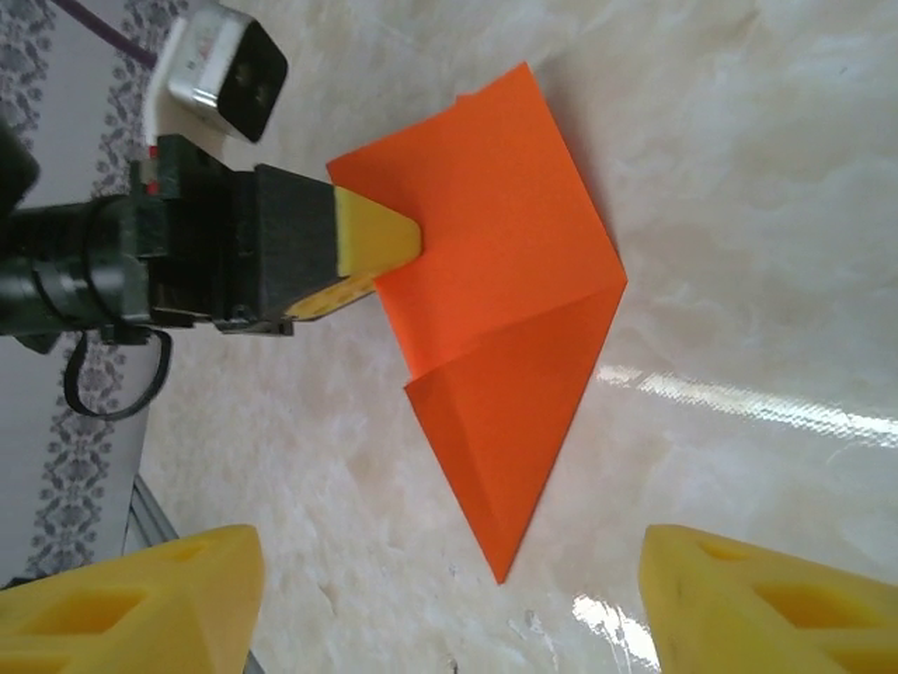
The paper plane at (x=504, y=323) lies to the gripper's right.
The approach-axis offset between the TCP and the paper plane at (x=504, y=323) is 4.9 inches.
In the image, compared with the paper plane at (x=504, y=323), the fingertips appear lower.
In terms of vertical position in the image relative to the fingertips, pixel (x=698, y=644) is further down.
